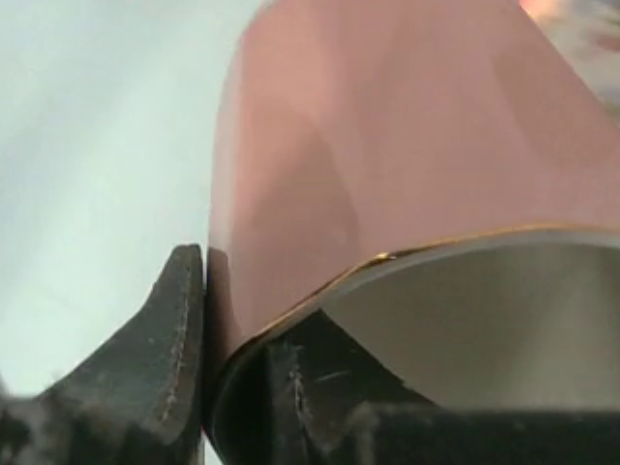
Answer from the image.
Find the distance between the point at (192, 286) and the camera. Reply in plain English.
Depth: 12.0 centimeters.
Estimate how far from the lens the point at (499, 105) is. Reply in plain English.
About 11.0 centimeters from the camera.
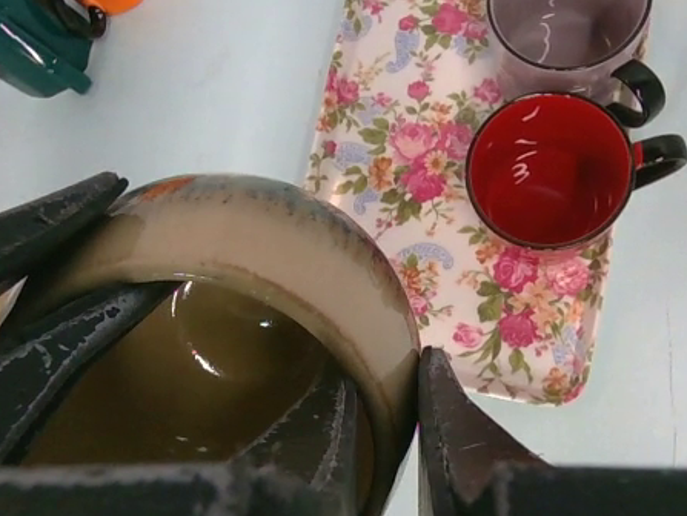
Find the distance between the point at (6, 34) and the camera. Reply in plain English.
Depth: 45.8 centimeters.
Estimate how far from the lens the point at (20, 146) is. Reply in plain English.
About 53.5 centimeters from the camera.
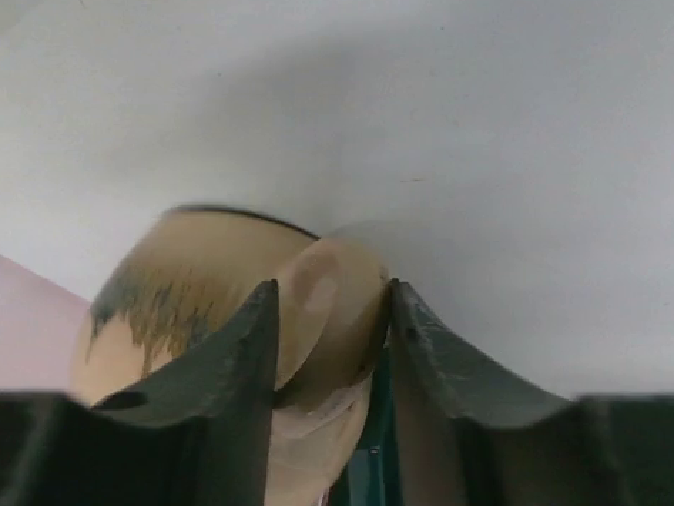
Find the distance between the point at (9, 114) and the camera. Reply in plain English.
Depth: 17.7 centimeters.
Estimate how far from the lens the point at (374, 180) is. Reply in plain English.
About 15.2 centimeters from the camera.
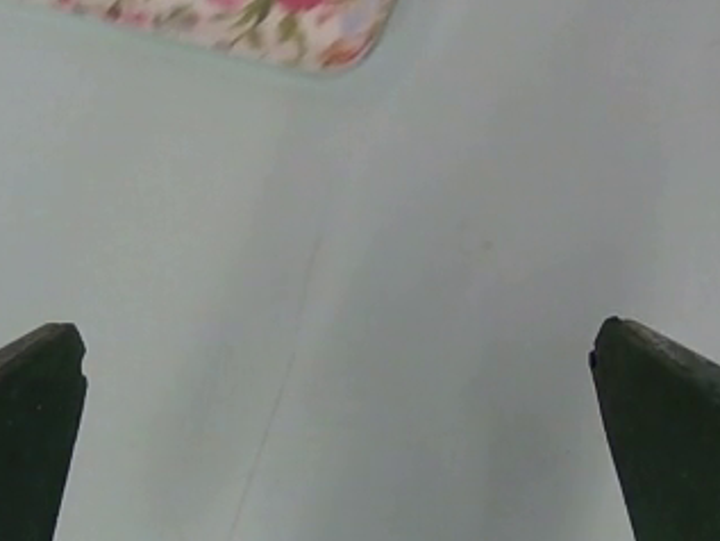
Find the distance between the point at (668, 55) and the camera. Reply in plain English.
Depth: 35.5 centimeters.
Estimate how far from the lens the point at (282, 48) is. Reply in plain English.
About 38.4 centimeters from the camera.
